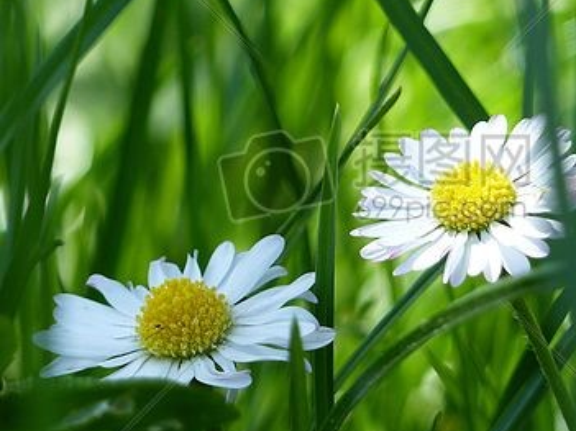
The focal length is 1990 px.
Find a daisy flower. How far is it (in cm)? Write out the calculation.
Pixel: (186, 322)
Edge pixels: (35, 341), (314, 299)
Size in pixels = √((314 − 35)² + (341 − 299)²) = 282 px
True size ≈ 2.2 cm
Distance = focal length × true size ÷ size in pixels = 1990 × 2.2 ÷ 282 = 15.5 cm
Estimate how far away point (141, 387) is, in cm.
14.3
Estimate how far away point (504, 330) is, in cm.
21.1
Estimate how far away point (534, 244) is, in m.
0.152
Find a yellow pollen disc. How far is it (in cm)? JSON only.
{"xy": [182, 320], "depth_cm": 15.4}
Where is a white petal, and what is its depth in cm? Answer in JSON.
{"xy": [273, 297], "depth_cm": 15.5}
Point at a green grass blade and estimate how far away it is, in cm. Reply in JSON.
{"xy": [322, 400], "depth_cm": 16.0}
